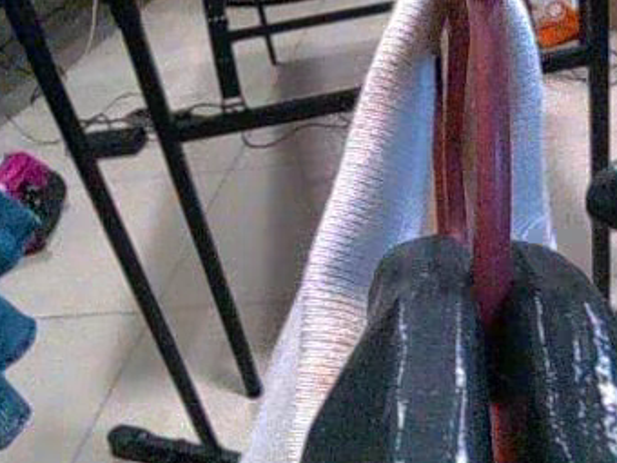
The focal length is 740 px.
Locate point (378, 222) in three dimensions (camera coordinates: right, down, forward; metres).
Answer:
(0.011, -0.001, 0.116)

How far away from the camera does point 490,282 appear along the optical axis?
0.081m

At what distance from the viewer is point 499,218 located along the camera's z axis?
0.277ft

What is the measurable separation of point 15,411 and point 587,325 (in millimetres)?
592

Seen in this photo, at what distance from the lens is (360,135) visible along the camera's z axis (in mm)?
121

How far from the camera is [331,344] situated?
0.108m

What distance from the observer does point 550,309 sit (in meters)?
0.072

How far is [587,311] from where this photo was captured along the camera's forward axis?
0.234 ft

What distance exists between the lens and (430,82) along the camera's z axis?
118mm

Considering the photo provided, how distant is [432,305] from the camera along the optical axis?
2.92 inches

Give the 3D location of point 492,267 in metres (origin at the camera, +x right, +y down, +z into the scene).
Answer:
(0.021, 0.004, 0.082)

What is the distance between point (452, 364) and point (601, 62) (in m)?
0.943

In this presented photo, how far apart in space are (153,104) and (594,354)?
889mm
